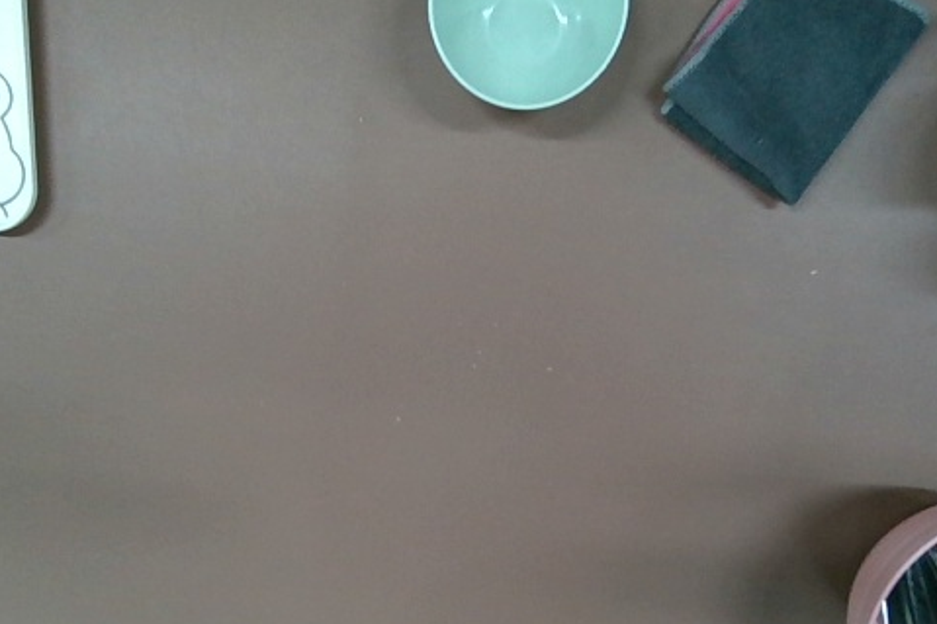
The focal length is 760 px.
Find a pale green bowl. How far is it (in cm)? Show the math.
Pixel: (525, 26)
Opposite edges: (433, 31), (623, 31)
Apparent size = 623 - 433 = 190 px
Physical size ≈ 11.6 cm
Distance from the camera = focal length * physical size / apparent size = 760 * 11.6 / 190 = 46.4 cm
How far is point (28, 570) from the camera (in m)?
0.610
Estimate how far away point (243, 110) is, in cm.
52.3
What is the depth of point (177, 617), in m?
0.614
